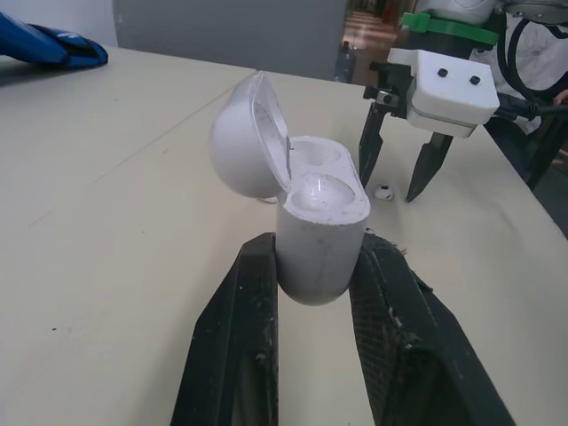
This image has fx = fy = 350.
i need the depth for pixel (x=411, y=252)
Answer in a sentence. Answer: Pixel (x=411, y=252) has a depth from the camera of 24.9 centimetres.
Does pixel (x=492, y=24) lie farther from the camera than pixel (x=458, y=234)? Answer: no
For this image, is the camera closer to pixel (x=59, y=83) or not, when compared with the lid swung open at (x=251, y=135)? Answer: no
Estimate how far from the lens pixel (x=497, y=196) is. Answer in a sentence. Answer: The depth of pixel (x=497, y=196) is 34.4 centimetres.
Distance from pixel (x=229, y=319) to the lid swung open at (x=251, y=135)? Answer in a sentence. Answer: The lid swung open at (x=251, y=135) and pixel (x=229, y=319) are 3.7 centimetres apart.
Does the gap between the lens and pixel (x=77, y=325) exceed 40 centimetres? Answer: no
